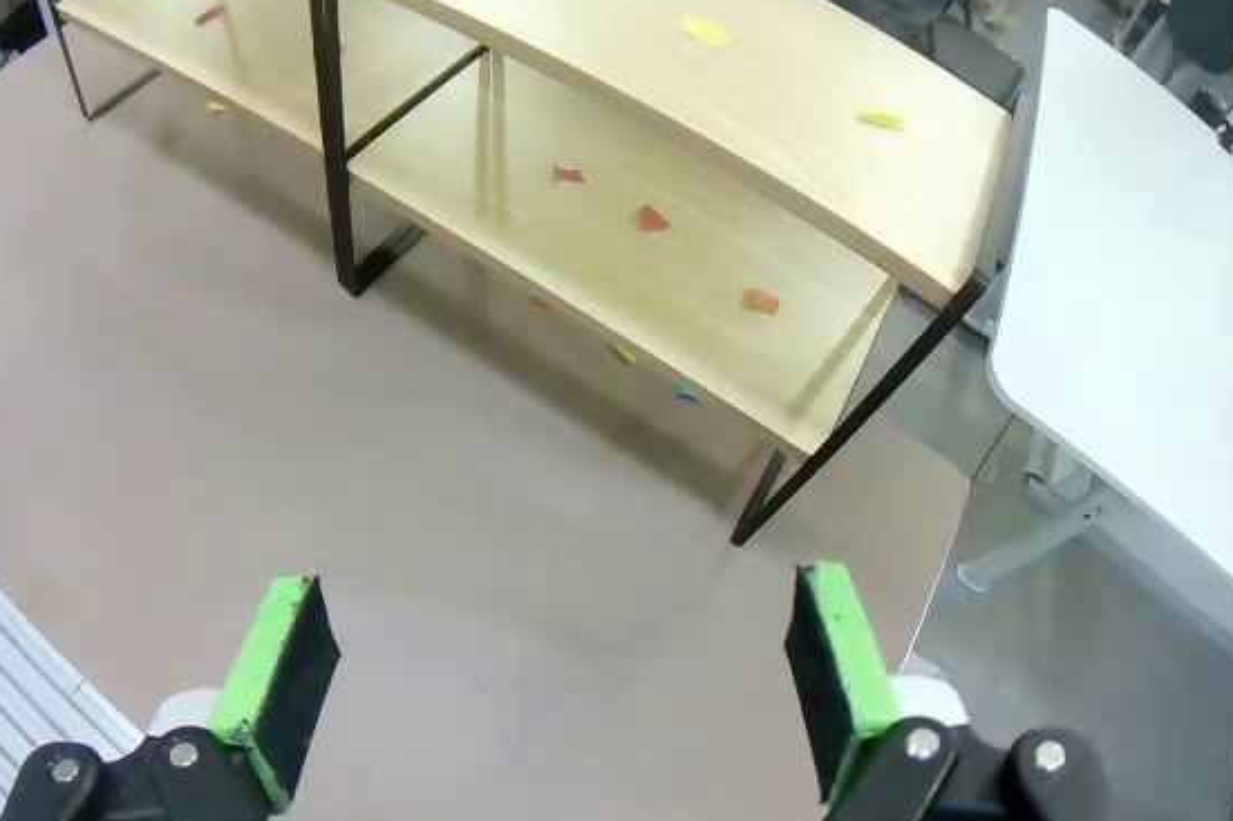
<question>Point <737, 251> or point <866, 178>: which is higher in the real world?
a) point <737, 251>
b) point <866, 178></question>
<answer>b</answer>
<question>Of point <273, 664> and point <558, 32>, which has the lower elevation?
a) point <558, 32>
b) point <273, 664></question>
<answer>a</answer>
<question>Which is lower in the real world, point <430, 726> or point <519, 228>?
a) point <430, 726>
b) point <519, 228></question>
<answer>a</answer>
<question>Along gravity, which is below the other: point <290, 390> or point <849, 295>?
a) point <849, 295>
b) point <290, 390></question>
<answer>b</answer>
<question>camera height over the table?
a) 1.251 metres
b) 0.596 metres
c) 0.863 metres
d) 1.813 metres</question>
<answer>b</answer>
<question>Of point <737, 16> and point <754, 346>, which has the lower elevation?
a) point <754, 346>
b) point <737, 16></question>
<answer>a</answer>
